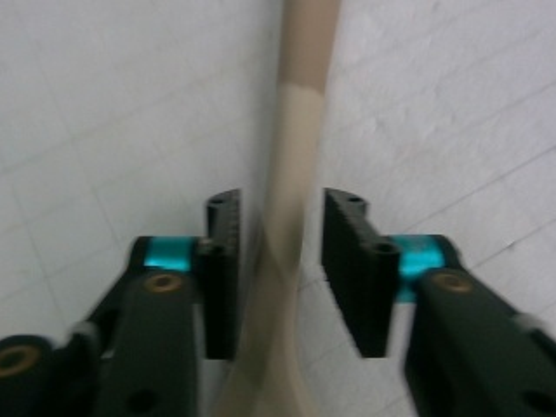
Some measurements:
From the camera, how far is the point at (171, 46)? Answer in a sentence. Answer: Looking through the camera, the point at (171, 46) is about 5.4 inches away.
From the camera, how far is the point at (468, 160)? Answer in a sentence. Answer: Looking through the camera, the point at (468, 160) is about 5.2 inches away.
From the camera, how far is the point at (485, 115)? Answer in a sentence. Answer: Looking through the camera, the point at (485, 115) is about 5.4 inches away.
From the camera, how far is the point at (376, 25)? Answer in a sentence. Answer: Looking through the camera, the point at (376, 25) is about 5.7 inches away.
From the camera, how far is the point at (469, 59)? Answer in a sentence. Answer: Looking through the camera, the point at (469, 59) is about 5.7 inches away.
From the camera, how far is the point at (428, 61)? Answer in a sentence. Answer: Looking through the camera, the point at (428, 61) is about 5.6 inches away.
